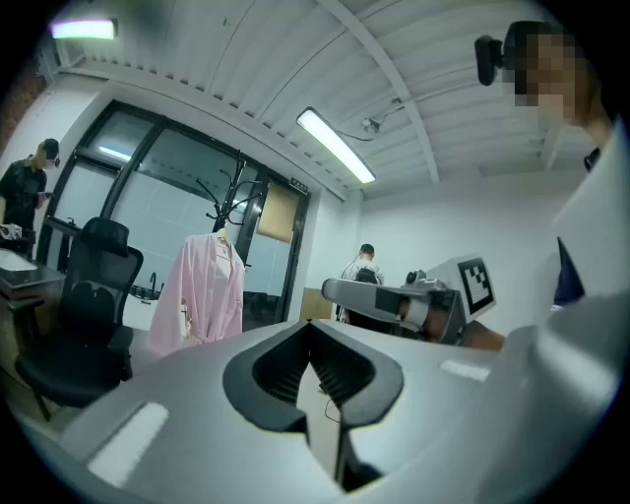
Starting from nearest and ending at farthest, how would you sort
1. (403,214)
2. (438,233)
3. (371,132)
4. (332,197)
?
(371,132) → (438,233) → (403,214) → (332,197)

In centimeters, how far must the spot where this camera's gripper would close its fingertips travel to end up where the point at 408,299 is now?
9.3

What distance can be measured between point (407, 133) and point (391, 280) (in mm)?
1959

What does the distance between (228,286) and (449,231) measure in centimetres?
248.7

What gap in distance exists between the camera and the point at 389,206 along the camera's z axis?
229.5cm

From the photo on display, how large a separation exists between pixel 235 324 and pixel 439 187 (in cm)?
292.4

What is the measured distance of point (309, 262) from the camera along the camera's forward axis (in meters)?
2.178

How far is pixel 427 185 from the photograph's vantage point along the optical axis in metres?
1.888

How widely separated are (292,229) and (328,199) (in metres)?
0.835

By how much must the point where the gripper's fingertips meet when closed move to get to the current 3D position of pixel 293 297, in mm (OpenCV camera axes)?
(-272, 680, 2093)

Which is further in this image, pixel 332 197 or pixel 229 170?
pixel 332 197

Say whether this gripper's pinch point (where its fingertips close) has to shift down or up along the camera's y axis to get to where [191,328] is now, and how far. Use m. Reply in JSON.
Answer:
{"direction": "down", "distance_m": 0.302}

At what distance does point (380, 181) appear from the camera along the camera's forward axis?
233.0 cm

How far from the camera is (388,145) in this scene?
62.84 inches

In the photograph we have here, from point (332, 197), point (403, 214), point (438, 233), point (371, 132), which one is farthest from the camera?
point (332, 197)

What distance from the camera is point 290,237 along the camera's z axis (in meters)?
2.351

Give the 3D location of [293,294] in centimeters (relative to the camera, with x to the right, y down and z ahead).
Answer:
(-26.6, 69.2, 222.1)

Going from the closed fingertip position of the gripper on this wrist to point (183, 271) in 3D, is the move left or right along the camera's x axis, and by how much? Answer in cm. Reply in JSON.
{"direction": "left", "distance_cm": 49.5}

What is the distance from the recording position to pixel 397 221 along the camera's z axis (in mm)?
2137

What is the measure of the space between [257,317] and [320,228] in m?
1.632

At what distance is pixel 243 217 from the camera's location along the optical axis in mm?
1891

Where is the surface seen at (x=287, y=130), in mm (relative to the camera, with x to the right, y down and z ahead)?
(-308, -1592, 1657)

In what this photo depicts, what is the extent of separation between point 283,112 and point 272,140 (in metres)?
0.399

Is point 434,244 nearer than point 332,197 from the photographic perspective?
Yes

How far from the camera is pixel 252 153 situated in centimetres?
181.0

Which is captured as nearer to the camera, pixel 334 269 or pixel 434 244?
pixel 434 244

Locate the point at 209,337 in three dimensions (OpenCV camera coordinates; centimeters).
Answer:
(-50.4, 43.3, 59.0)
